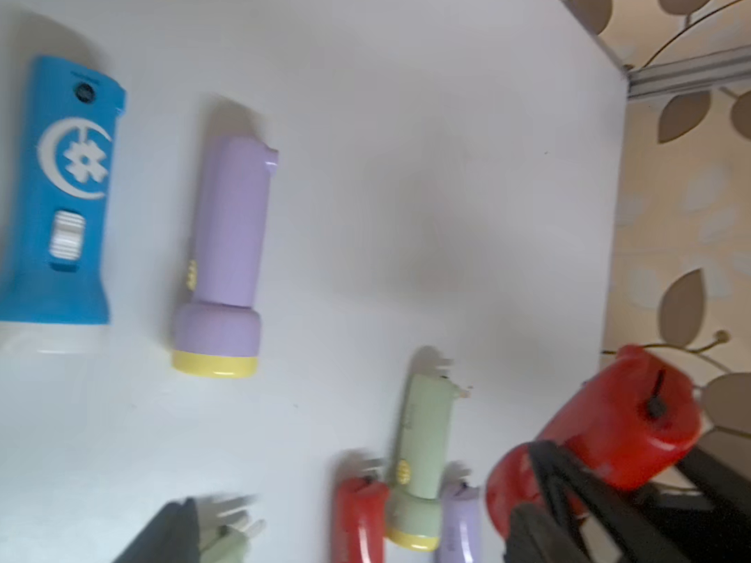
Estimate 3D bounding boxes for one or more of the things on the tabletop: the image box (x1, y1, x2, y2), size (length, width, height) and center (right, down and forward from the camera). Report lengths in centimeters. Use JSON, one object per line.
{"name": "purple flashlight", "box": [173, 136, 278, 378], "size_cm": [11.6, 3.6, 4.3], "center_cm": [-8.5, -1.4, 24.9]}

